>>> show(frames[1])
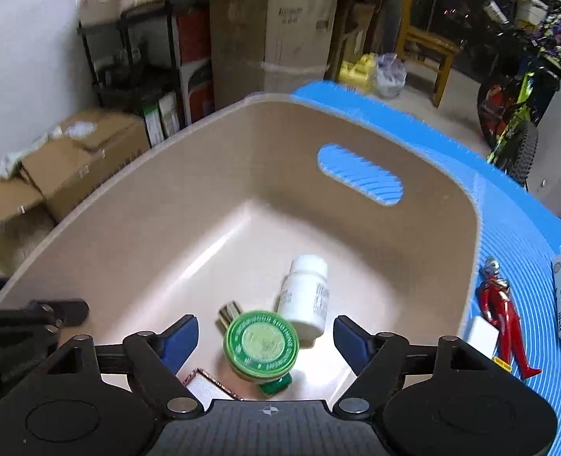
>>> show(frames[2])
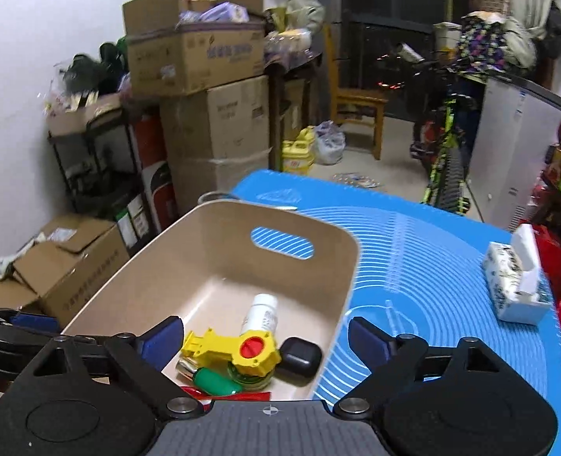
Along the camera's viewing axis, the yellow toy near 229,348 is 277 millimeters out.
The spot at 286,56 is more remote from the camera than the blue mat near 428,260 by 707 millimeters.
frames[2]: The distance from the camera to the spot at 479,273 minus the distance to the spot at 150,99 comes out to -558 millimeters.
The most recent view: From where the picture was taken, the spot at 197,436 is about 44 millimeters away.
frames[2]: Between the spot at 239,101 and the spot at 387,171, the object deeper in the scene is the spot at 387,171.
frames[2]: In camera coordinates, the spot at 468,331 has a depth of 332 millimeters.
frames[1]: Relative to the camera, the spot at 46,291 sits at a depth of 135 millimeters.
